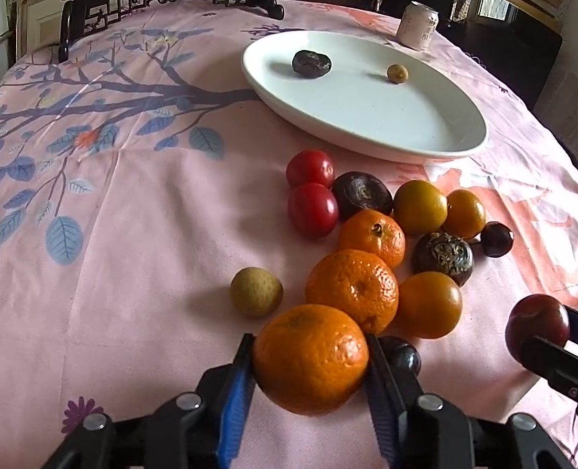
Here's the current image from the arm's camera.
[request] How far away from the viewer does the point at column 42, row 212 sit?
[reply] 0.179 meters
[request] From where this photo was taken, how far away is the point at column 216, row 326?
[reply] 0.153 meters
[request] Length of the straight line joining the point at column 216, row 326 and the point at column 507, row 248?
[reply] 0.198 meters
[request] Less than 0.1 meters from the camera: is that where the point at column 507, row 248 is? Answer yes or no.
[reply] No
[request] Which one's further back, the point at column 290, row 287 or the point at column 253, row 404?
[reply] The point at column 290, row 287
